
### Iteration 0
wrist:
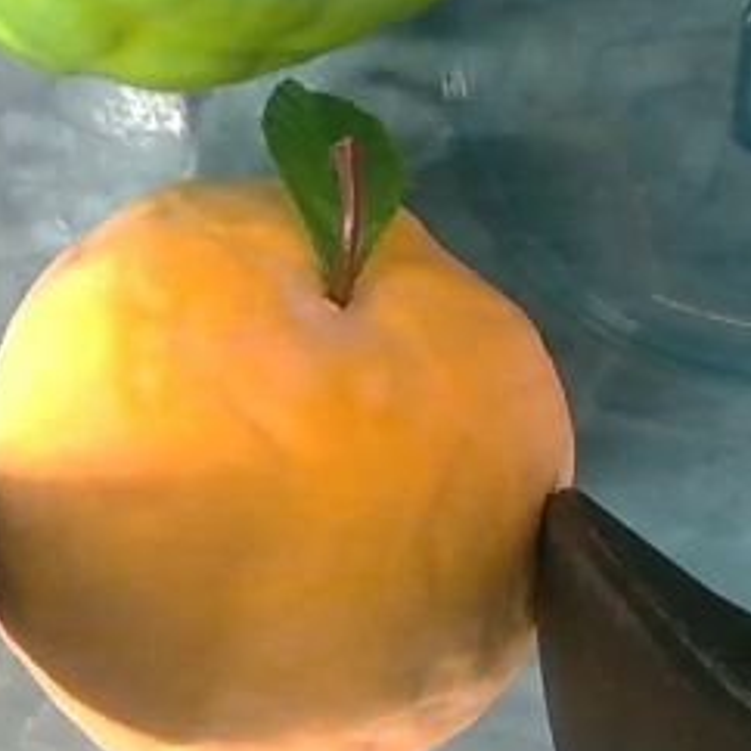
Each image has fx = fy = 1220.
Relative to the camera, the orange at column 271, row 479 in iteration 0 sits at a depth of 125 mm.

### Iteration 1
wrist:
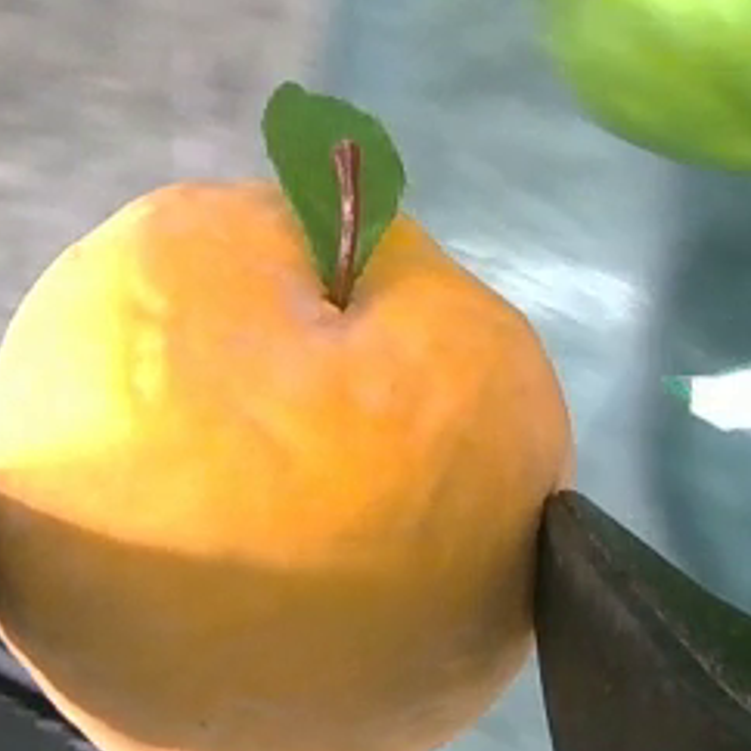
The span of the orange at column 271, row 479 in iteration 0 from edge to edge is 70 mm.
